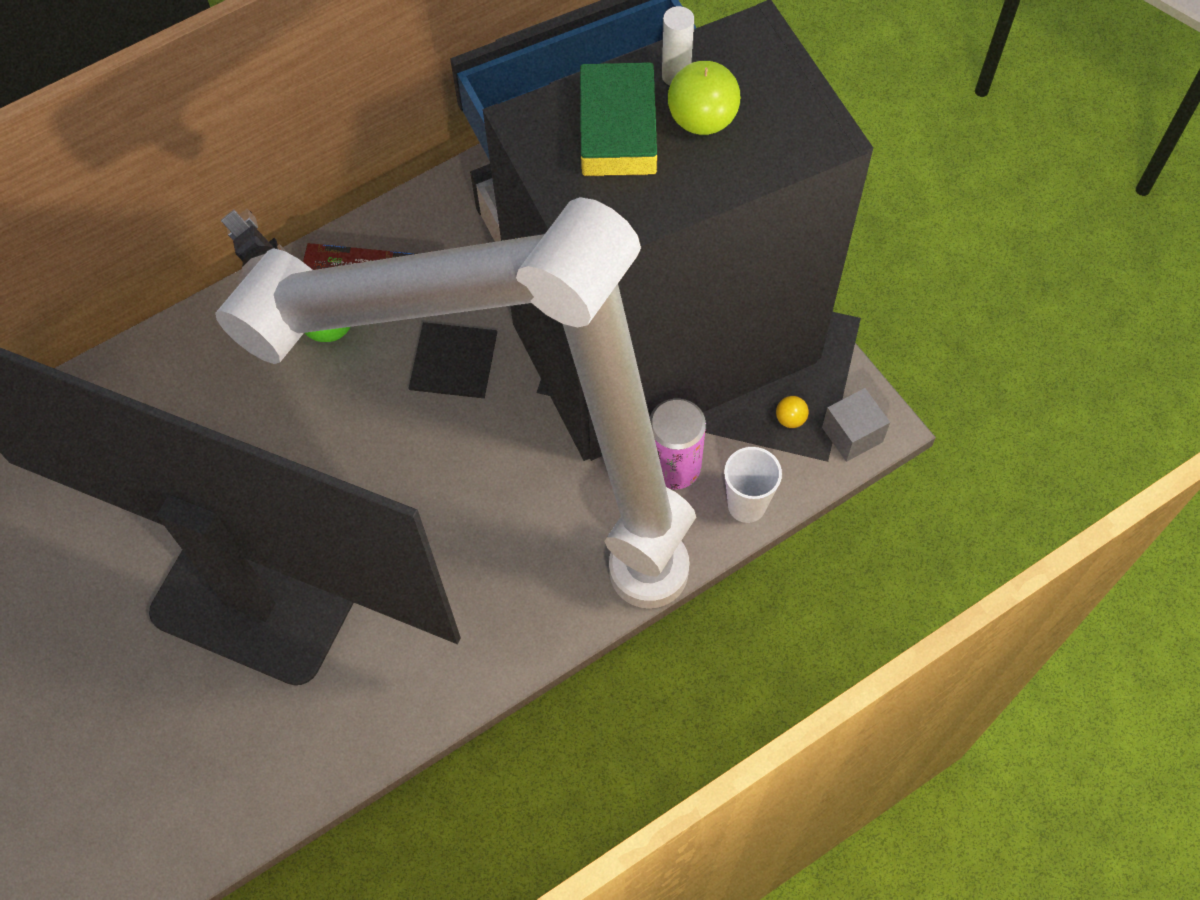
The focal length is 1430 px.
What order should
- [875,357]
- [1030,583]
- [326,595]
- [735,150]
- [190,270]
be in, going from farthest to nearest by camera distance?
[875,357], [190,270], [326,595], [735,150], [1030,583]

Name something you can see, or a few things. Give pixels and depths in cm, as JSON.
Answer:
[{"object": "monitor", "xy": [229, 523], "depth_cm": 145.7}, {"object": "can", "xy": [679, 441], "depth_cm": 164.0}]

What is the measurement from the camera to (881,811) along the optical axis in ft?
7.39

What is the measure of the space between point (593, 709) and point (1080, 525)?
3.001ft

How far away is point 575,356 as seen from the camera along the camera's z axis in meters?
1.26

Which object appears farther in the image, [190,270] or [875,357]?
[875,357]

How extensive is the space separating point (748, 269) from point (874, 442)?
342 millimetres

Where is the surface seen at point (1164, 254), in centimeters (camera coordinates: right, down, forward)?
(108.6, -37.6, 274.6)

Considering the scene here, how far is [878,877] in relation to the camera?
2255 mm

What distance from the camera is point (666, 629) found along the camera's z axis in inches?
95.98

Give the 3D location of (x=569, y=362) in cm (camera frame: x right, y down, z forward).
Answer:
(-3.4, -9.7, 158.3)

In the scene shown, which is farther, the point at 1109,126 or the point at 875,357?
the point at 1109,126

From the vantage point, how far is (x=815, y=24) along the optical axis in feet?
9.87

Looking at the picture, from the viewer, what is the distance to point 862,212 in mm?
2800

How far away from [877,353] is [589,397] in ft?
4.78

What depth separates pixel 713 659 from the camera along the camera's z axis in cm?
241.4

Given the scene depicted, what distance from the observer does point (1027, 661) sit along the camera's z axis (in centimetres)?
171.1

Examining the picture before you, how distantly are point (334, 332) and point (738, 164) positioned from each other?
62.2 centimetres
